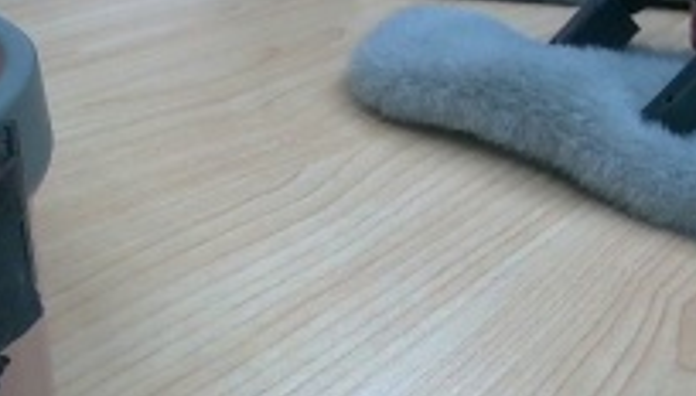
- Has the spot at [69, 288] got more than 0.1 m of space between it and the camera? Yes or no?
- Yes.
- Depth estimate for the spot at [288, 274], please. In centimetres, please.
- It's 21.1 cm away.
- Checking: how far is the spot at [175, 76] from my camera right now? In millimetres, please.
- 322 mm from the camera.
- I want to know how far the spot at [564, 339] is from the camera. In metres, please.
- Looks like 0.194 m.
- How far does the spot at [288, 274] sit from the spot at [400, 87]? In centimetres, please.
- About 9.9 cm, straight-line.
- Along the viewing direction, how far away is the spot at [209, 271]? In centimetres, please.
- Somewhere near 21.0 cm.
